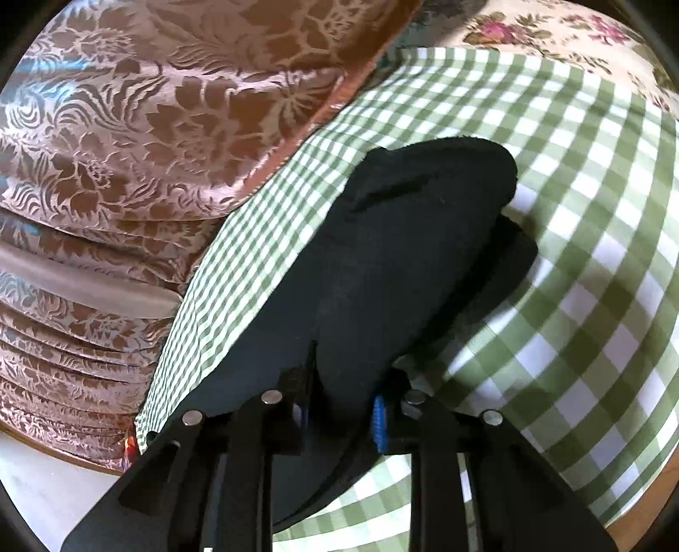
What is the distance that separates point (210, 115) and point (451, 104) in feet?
0.910

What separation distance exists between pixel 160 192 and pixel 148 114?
156mm

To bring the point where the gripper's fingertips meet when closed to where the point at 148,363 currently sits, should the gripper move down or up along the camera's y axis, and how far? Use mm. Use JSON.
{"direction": "down", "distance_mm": 179}

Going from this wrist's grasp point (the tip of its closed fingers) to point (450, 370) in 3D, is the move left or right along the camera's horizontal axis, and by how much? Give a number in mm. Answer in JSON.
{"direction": "right", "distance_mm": 52}

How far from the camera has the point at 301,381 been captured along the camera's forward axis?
90mm

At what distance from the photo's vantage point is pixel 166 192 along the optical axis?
0.343m

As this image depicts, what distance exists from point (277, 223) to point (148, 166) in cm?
23.7

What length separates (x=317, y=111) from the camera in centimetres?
29.9

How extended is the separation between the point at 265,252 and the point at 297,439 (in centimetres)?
25.3

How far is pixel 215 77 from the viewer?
0.215 metres

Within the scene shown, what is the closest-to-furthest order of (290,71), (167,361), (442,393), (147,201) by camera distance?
(442,393)
(290,71)
(147,201)
(167,361)

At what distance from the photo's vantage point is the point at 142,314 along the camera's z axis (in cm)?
46.8

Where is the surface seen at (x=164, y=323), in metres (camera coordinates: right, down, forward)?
(-0.428, 0.096, 0.534)

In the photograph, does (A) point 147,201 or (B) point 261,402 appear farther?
(A) point 147,201

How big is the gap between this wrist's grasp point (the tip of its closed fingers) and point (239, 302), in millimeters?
211

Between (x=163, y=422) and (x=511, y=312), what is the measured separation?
61.5 centimetres

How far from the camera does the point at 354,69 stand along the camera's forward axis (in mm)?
253

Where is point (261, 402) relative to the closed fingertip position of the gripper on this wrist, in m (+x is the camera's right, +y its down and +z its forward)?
(-0.026, 0.001, -0.054)

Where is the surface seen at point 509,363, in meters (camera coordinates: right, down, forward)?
(0.074, 0.034, 0.092)

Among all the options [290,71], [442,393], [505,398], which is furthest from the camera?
[290,71]

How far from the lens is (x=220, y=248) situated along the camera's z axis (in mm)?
397

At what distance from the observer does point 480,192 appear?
0.079m

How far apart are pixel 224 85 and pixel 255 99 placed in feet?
0.155

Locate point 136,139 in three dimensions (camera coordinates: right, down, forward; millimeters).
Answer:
(-274, -196, 231)

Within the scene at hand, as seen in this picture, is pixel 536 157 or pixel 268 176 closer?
pixel 536 157

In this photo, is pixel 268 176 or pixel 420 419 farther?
pixel 268 176

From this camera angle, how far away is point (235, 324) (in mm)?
286
